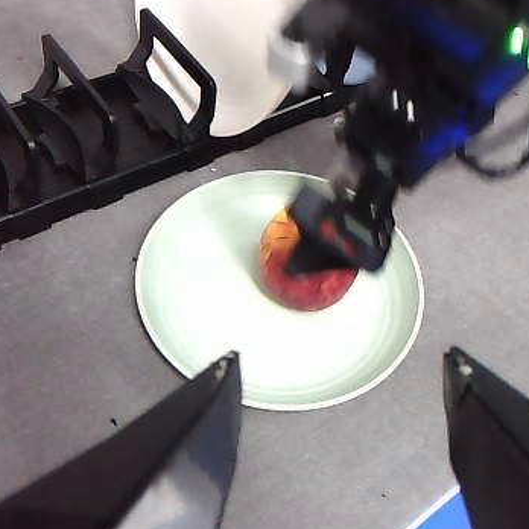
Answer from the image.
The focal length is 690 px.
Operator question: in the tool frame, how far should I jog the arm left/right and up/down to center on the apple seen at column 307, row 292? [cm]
left 2.5, then down 13.0
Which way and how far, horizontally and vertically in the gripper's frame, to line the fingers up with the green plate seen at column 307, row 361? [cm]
left 2.5, then down 17.6
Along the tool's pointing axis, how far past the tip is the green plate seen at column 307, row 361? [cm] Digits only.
29.8
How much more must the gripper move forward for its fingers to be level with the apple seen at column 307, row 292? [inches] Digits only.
12.2
